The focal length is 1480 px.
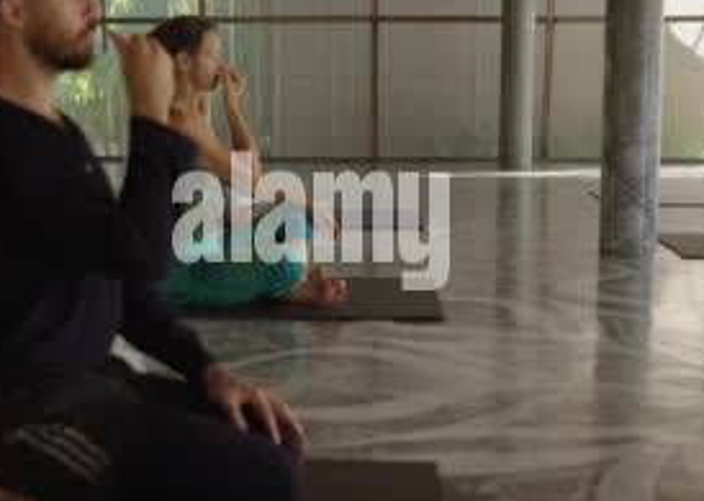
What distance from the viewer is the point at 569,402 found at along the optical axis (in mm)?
5219

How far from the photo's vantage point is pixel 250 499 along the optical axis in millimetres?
3567

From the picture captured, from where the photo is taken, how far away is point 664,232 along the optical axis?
9.88 m

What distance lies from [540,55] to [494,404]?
454 inches

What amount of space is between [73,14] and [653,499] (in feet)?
6.80

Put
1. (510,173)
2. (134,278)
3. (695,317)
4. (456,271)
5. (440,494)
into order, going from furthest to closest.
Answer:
1. (510,173)
2. (456,271)
3. (695,317)
4. (440,494)
5. (134,278)

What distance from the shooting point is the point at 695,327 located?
6.60m

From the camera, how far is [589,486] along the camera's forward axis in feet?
13.9

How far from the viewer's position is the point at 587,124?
16429 millimetres

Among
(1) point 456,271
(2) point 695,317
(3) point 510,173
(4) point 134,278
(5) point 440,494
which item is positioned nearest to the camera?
(4) point 134,278

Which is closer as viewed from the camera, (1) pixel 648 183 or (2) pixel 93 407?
(2) pixel 93 407

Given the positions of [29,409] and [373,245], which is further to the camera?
[373,245]

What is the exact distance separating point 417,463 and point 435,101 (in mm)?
12371

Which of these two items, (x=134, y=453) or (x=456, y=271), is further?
(x=456, y=271)

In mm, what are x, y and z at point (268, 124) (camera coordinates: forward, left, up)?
(16725, 942, 1413)

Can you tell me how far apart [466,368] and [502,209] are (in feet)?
19.1

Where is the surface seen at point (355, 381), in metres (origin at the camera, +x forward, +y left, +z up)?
(5.51, -0.01, -0.49)

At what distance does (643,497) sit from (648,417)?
90cm

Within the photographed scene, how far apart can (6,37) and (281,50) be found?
13.2 metres

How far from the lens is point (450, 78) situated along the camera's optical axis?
16.4 meters

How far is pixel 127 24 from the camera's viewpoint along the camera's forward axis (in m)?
16.2

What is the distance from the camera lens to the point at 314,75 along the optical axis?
16.5 metres

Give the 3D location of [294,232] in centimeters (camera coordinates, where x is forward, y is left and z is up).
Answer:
(694, 27, 8)
